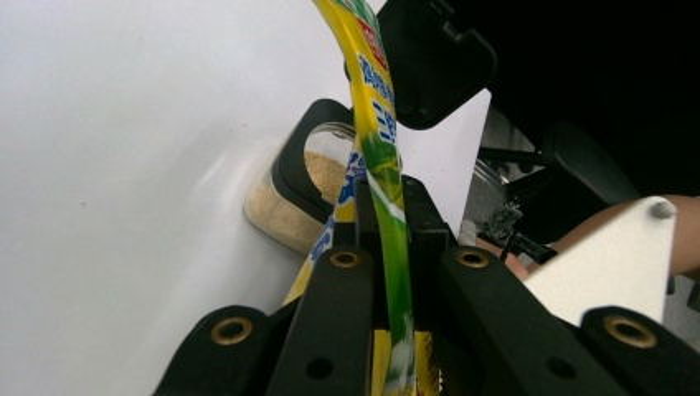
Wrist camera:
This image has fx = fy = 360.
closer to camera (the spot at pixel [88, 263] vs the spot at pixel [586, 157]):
spot at pixel [88, 263]
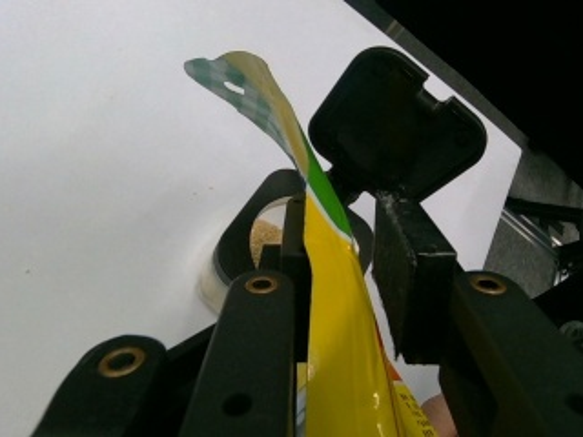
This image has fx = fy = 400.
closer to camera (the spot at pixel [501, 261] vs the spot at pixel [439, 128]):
spot at pixel [439, 128]
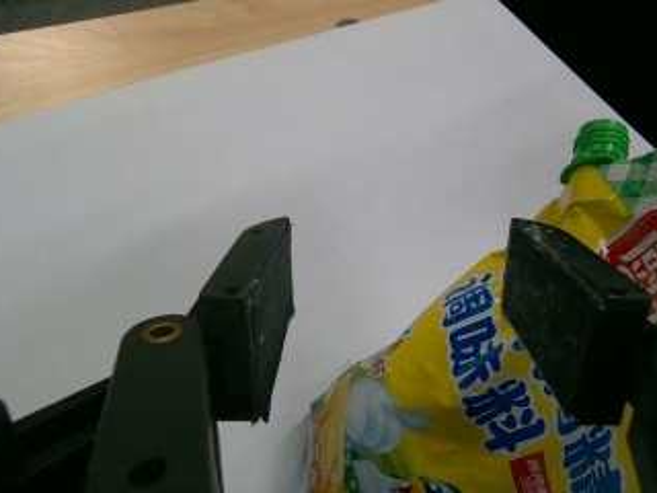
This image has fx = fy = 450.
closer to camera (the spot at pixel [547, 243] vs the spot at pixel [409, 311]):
spot at pixel [547, 243]
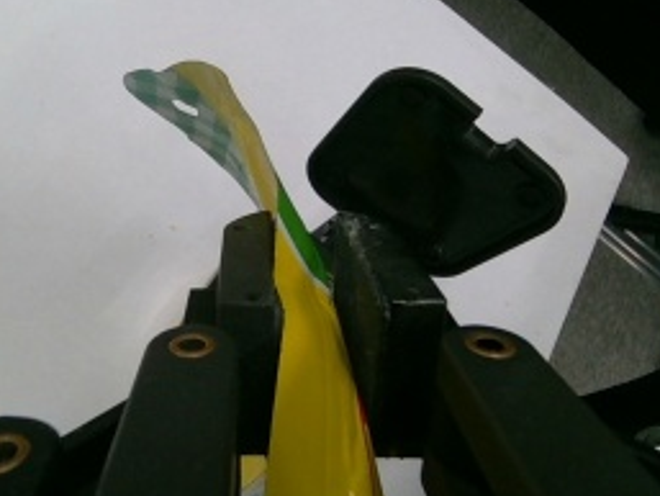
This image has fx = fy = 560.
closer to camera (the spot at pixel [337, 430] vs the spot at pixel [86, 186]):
spot at pixel [337, 430]
